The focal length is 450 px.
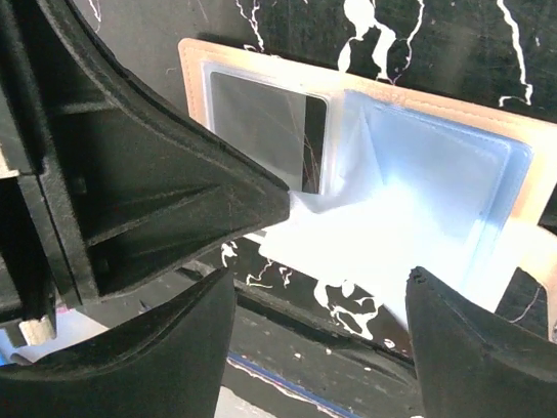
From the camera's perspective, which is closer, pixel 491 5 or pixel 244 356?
pixel 491 5

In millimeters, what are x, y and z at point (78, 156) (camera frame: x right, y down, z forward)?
(-58, -15, 136)

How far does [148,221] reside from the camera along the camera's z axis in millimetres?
158

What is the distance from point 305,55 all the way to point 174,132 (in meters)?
0.07

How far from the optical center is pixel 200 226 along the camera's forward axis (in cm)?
16.9

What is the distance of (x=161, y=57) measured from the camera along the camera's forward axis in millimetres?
215

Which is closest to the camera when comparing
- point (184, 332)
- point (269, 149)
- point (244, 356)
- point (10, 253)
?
point (184, 332)

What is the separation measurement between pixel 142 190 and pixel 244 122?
7.0 cm

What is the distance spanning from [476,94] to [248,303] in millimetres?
206

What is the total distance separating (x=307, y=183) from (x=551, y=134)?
0.327 ft

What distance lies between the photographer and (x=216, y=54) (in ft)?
0.63

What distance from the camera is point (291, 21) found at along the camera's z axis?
0.17m

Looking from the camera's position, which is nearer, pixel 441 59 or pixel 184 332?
pixel 184 332

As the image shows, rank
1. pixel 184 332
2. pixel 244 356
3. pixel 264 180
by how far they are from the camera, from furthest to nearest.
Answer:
pixel 244 356
pixel 264 180
pixel 184 332

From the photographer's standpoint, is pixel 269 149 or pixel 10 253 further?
pixel 269 149

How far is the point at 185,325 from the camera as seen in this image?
99mm

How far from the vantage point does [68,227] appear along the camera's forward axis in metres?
0.13

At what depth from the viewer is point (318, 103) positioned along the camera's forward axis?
177 millimetres

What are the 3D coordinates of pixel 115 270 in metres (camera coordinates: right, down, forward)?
(-0.055, 0.021, 0.155)

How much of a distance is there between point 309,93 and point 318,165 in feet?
0.10

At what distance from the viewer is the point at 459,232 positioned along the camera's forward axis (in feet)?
0.56

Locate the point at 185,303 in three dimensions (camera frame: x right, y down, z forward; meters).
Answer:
(-0.022, 0.023, 0.110)

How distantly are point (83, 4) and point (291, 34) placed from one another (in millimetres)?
113
